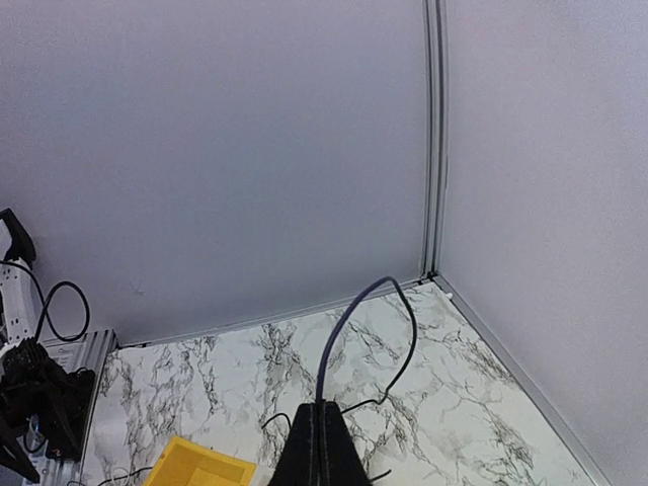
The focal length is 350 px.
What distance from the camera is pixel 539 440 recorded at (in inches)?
14.46

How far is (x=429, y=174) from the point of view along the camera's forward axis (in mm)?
665

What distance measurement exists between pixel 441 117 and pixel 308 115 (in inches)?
9.92

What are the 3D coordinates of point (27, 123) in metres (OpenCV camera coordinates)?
(-0.502, -0.205, 0.441)

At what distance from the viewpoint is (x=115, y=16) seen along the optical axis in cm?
41.1

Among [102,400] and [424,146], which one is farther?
[424,146]

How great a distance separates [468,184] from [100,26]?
0.686m

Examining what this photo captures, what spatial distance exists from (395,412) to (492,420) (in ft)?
0.484

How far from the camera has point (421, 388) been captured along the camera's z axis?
0.491m

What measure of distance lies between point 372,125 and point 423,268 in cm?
35.6

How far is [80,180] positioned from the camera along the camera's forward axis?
1.696 ft

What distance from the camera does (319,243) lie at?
0.687m

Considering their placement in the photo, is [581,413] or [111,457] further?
[111,457]

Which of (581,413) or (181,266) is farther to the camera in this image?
(181,266)

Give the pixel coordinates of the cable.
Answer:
(326, 349)

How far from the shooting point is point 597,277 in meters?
0.329

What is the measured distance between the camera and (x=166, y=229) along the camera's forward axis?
600mm

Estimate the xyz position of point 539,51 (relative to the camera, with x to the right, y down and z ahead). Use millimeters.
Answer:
(289, -245, 342)
